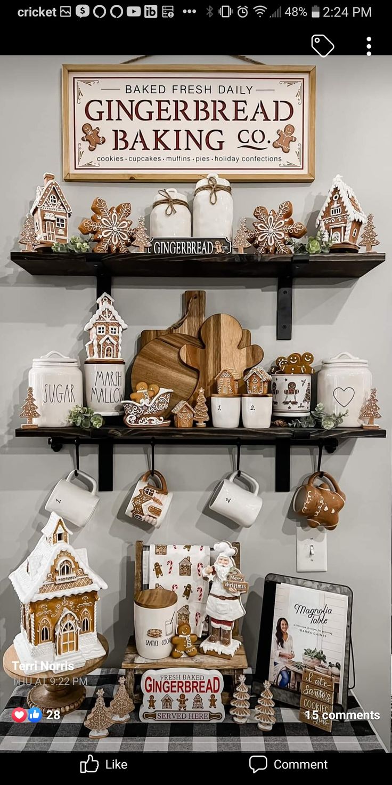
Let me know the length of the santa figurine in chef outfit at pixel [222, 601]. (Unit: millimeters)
245
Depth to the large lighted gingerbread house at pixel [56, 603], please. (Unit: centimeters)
131.7
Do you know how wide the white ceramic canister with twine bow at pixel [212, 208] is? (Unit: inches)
3.5
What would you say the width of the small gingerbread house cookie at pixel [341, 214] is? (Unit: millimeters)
104
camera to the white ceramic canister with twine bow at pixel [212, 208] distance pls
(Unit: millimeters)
1419
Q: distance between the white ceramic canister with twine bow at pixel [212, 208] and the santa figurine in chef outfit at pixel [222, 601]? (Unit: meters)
0.872
